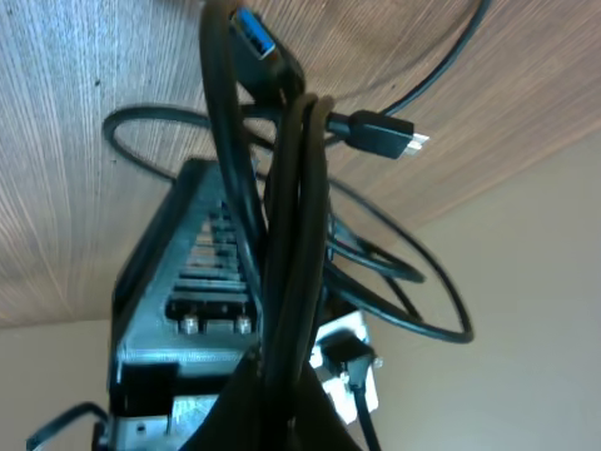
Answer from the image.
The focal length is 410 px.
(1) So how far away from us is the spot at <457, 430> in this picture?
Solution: Roughly 57.5 centimetres from the viewpoint.
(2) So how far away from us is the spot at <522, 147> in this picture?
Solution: Roughly 41.5 centimetres from the viewpoint.
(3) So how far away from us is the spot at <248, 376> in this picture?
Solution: Roughly 7.6 centimetres from the viewpoint.
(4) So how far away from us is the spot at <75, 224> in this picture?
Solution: Roughly 38.8 centimetres from the viewpoint.
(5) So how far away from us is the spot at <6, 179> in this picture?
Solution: Roughly 29.0 centimetres from the viewpoint.
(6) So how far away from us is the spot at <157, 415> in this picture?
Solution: Roughly 13.8 centimetres from the viewpoint.
